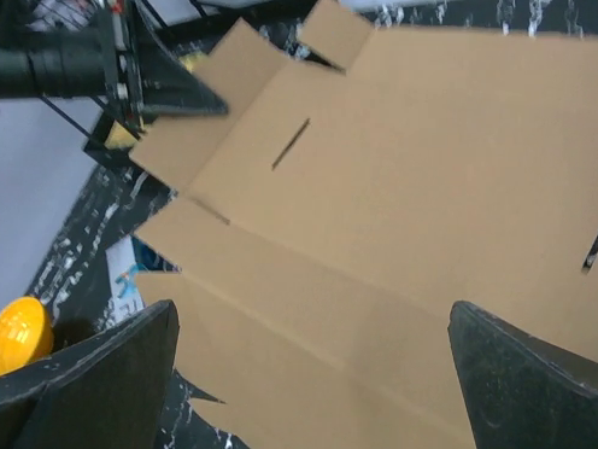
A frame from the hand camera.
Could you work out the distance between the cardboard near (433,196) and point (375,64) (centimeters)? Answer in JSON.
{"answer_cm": 16.4}
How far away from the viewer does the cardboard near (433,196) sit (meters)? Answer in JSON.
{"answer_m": 0.333}
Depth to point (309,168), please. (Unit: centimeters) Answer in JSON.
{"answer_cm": 40.0}
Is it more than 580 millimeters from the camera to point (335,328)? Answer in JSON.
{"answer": false}
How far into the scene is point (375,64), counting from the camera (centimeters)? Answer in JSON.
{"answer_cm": 43.6}
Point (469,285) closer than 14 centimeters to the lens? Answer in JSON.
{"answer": false}
